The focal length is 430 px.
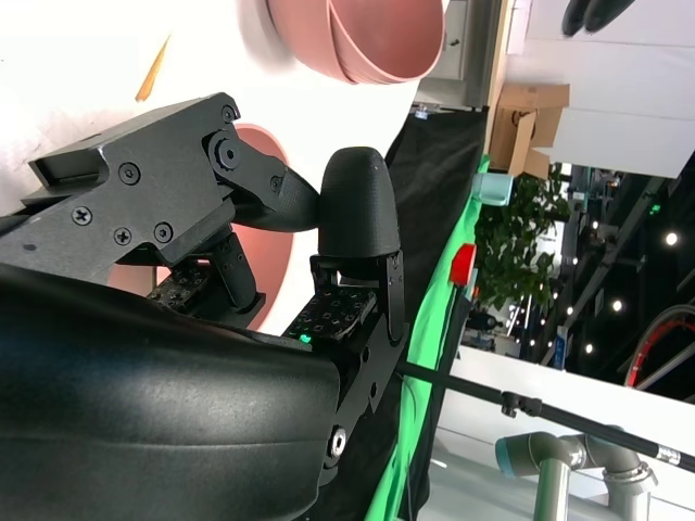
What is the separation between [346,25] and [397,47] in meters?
0.047

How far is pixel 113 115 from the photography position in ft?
0.665

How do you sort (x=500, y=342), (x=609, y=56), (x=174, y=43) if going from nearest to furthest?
1. (x=174, y=43)
2. (x=609, y=56)
3. (x=500, y=342)

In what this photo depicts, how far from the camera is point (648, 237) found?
14.868 feet

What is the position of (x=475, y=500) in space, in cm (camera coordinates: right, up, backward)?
(47.9, -91.3, -162.5)

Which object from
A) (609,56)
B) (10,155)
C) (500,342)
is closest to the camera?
(10,155)

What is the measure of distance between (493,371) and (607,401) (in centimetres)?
51.1

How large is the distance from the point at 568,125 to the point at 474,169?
1432mm

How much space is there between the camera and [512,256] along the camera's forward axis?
12.651 ft

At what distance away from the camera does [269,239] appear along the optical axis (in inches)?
11.45

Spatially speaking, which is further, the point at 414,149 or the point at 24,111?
the point at 414,149

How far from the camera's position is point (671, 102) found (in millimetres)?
1917

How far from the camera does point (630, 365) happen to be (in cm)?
444.7

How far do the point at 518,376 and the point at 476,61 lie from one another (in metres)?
1.461

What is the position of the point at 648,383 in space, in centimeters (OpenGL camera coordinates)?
(281.0, -113.9, -398.2)

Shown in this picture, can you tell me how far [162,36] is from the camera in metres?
0.222

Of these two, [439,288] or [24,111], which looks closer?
[24,111]

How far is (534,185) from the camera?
397.7 cm

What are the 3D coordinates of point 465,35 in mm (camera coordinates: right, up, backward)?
(473, 935, -1745)

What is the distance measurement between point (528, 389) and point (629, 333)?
11.639ft

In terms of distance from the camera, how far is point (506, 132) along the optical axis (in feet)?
6.694

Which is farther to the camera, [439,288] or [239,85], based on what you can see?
[439,288]
